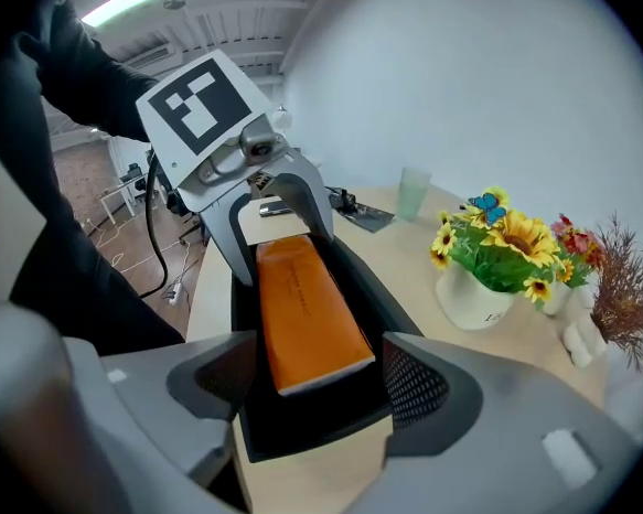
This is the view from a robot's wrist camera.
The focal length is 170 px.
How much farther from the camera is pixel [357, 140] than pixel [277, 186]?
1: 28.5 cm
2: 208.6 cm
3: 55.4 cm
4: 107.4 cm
4: 107.4 cm
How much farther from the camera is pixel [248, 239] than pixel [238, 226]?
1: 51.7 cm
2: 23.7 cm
2: 23.7 cm
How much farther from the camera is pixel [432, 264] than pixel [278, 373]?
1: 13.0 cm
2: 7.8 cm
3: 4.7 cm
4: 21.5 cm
4: 21.5 cm
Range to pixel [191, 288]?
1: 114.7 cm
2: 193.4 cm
1: 114.7 cm
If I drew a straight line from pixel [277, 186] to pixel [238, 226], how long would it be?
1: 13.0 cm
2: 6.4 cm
2: 6.4 cm
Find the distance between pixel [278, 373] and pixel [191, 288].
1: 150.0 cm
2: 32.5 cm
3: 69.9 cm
1: 150.0 cm
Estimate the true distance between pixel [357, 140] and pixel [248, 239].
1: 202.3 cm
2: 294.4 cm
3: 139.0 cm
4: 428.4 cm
3: 139.0 cm
